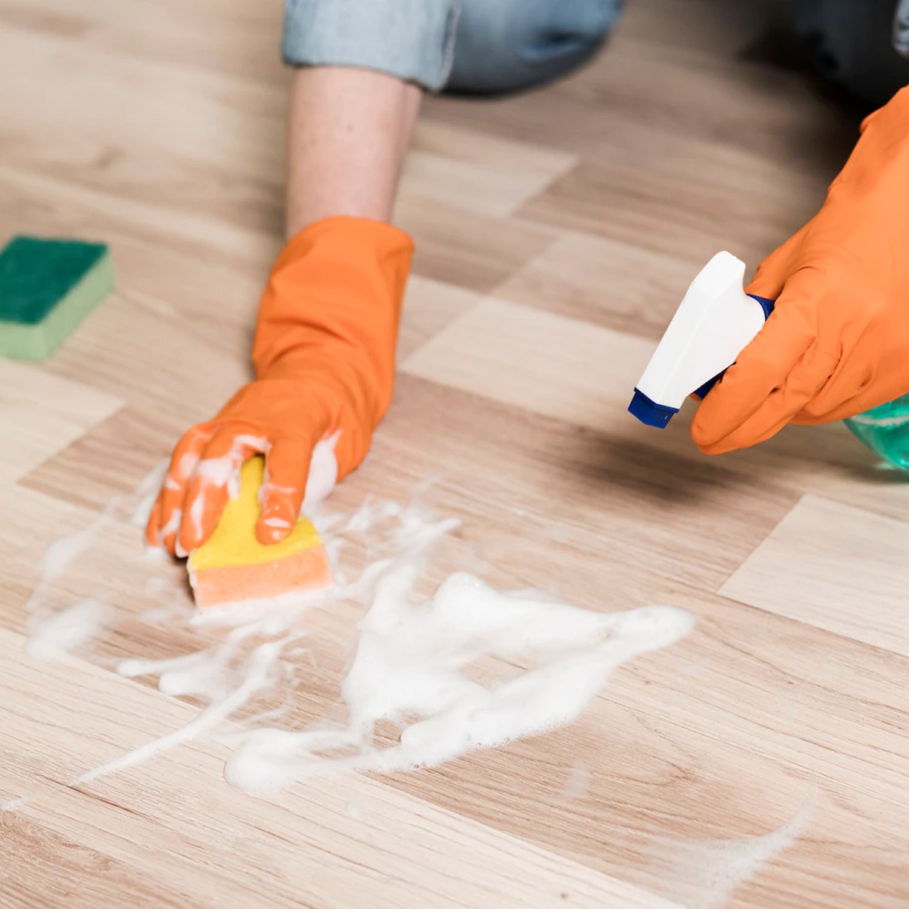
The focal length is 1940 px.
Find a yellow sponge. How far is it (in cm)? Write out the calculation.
Position in the image: (254, 558)
Endpoints: (186, 563), (325, 547)
Size in the image = √((325 − 186)² + (563 − 547)²) = 140 px
Physical size ≈ 7.0 cm
Distance = focal length × physical size / size in the image = 1940 × 7.0 / 140 = 97.0 cm
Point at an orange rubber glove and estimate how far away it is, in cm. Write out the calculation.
Position in the image: (296, 380)
Endpoints: (187, 552), (392, 227)
Size in the image = √((392 − 187)² + (552 − 227)²) = 384 px
Physical size ≈ 21.1 cm
Distance = focal length × physical size / size in the image = 1940 × 21.1 / 384 = 106.6 cm
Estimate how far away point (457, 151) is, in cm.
140.5
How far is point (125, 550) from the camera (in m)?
1.011
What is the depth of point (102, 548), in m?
1.011
